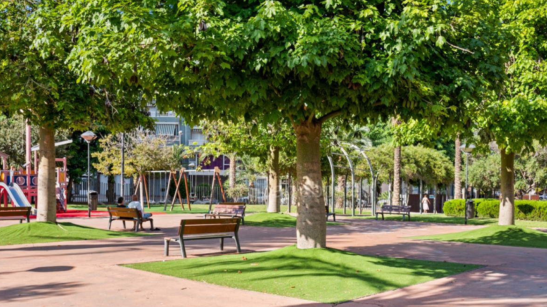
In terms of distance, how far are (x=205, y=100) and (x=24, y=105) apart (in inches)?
267

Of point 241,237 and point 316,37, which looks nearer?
point 316,37

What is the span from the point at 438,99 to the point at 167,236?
10.7m

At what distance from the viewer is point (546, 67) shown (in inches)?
578

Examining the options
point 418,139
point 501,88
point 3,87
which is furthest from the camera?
point 418,139

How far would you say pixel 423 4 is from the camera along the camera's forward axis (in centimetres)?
839

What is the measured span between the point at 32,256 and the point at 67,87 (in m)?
4.75

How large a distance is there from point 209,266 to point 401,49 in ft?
16.9

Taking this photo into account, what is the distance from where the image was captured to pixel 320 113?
32.2 ft

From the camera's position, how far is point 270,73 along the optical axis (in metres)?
8.84

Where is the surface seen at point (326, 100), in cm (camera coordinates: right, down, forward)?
(87, -87, 928)

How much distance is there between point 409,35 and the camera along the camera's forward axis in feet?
26.9

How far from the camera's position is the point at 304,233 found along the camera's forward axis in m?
10.6

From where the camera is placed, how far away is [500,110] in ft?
46.3

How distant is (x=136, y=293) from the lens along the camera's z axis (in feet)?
26.1

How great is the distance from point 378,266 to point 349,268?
73 cm

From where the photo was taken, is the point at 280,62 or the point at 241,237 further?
the point at 241,237

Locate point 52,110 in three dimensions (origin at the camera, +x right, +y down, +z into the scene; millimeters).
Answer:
(-5682, -1095, 15097)

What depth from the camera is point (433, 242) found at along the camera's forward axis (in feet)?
50.9

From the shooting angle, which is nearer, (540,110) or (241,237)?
(540,110)

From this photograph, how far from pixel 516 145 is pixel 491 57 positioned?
230 inches

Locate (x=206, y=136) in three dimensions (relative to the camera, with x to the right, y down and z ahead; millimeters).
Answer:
(-3017, -774, 25983)

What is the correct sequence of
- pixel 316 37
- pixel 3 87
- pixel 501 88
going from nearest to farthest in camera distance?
pixel 316 37
pixel 501 88
pixel 3 87
